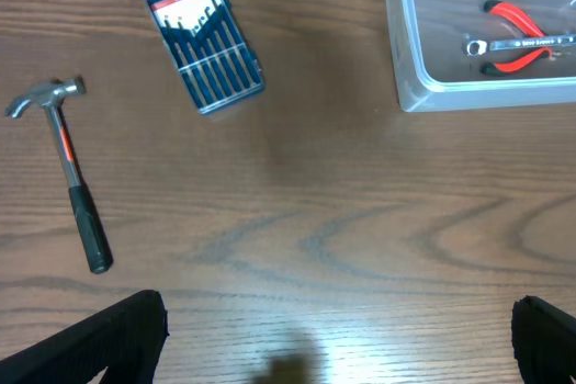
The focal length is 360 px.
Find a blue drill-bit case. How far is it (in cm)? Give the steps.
Position in the image: (214, 59)
Edges: (172, 56), (237, 25)
Apparent size = √((237 - 172)² + (56 - 25)²) = 72 px
Physical size ≈ 7.1 cm
Distance = focal length × physical size / apparent size = 360 × 7.1 / 72 = 35.5 cm
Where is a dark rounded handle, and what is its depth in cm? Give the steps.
Position in the image: (98, 251)
Edges: (79, 186), (103, 271)
Apparent size = √((103 - 79)² + (271 - 186)²) = 88 px
Physical size ≈ 8.2 cm
Distance = focal length × physical size / apparent size = 360 × 8.2 / 88 = 33.5 cm
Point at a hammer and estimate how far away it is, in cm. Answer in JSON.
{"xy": [48, 93], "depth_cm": 32.8}
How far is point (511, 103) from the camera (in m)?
0.37
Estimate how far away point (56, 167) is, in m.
0.33
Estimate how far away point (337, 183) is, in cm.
35.5
